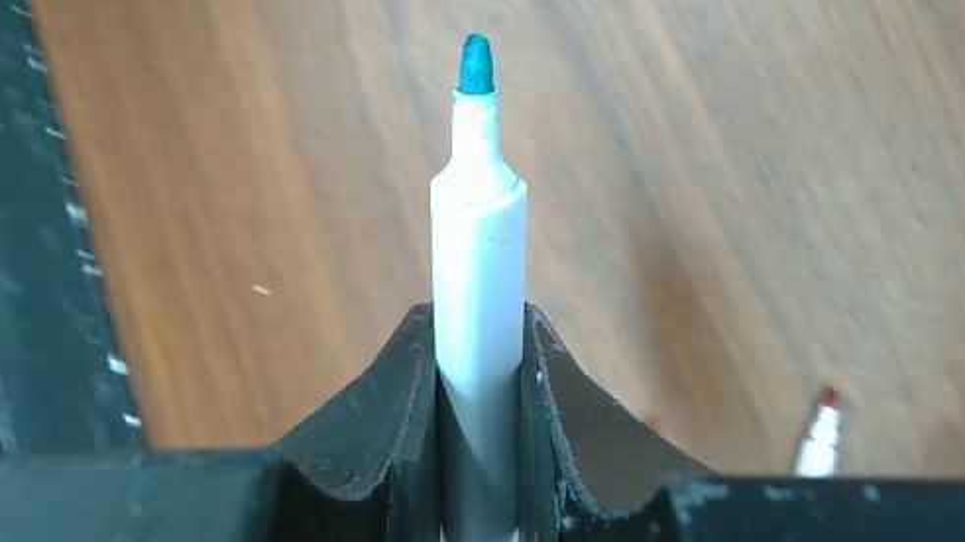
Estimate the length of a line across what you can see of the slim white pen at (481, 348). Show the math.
Actual span ≈ 1.2 cm
Endpoints: (435, 348), (521, 348)
Span in pixels = 521 - 435 = 86 px
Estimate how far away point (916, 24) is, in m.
0.233
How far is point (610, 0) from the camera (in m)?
0.261
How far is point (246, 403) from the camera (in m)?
0.297
